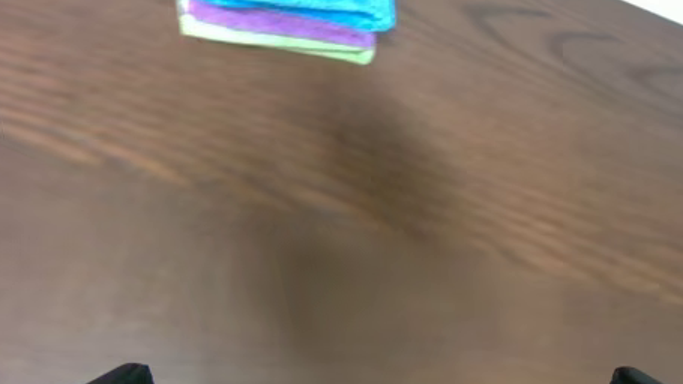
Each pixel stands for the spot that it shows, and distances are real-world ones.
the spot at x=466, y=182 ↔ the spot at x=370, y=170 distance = 8 centimetres
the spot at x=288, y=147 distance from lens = 38 centimetres
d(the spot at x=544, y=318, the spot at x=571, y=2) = 36 centimetres
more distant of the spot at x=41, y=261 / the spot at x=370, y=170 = the spot at x=370, y=170
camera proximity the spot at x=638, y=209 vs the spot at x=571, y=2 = the spot at x=638, y=209
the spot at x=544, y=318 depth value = 37 centimetres
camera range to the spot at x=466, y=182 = 40 centimetres
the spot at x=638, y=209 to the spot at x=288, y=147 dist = 33 centimetres
